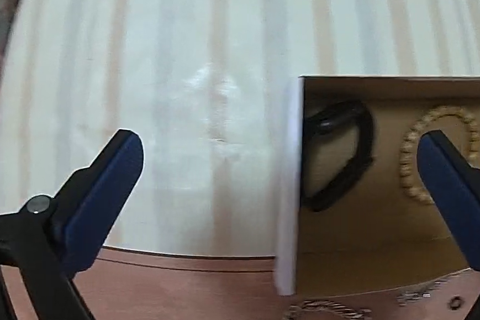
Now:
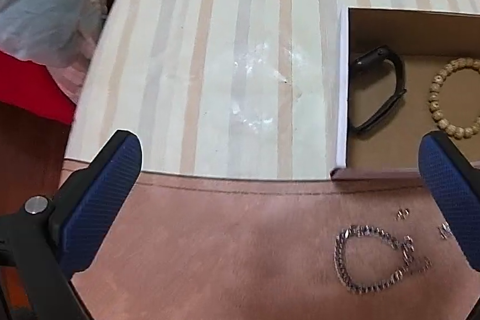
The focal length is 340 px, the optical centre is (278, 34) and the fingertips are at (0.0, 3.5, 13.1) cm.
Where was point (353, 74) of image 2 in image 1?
[309, 135]
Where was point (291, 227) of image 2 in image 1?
[236, 302]
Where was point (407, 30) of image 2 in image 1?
[381, 87]
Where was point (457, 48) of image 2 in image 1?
[439, 94]
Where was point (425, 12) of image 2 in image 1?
[406, 78]
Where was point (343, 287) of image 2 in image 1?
out of view
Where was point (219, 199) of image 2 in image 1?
[154, 274]
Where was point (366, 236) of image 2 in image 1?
[317, 310]
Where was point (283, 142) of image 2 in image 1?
[219, 214]
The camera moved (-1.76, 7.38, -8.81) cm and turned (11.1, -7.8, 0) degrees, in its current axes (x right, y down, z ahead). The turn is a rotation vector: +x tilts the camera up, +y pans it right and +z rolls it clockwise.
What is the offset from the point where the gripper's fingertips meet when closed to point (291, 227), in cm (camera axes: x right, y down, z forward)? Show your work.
Match in image 1: (236, 302)
Lens distortion: too large to triangulate
Depth ≈ 23.7 cm
Right of the camera ≈ 1.1 cm
Down from the camera ≈ 15.3 cm
Offset = (right, down, depth) − fingertips = (1.1, 15.3, 23.7) − (0.0, 3.5, 13.1) = (1.1, 11.8, 10.6) cm
Between the fingers? no
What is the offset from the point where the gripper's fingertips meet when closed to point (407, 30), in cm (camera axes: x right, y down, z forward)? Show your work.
Match in image 1: (381, 87)
Lens distortion: small
Corrected for the turn = (381, 87) rotated by (-11.1, 7.8, 0) degrees = (441, 163)
Shift in y = 163 − 30 = 133 px
Pixels from centre = 163 − 34 = 129 px
Depth = (focal length × move down − pixels from centre × move ahead) ÷ shift = (340 × 7.38 − 129 × (-8.81)) ÷ 133 = (2509.2 − (-1136.49)) ÷ 133 = 3645.69 ÷ 133 = 27.4 cm
Right of the camera ≈ 11.0 cm
Down from the camera ≈ -0.4 cm
Offset = (right, down, depth) − fingertips = (11.0, -0.4, 27.4) − (0.0, 3.5, 13.1) = (11.0, -3.9, 14.3) cm
Between the fingers? no
